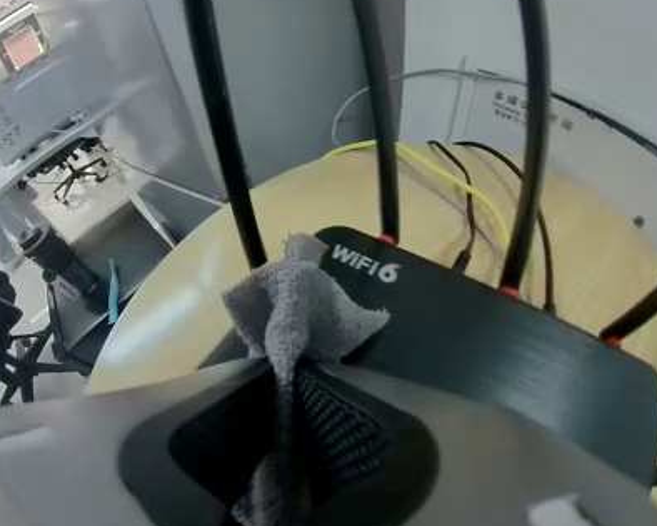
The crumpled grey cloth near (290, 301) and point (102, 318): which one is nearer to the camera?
The crumpled grey cloth near (290, 301)
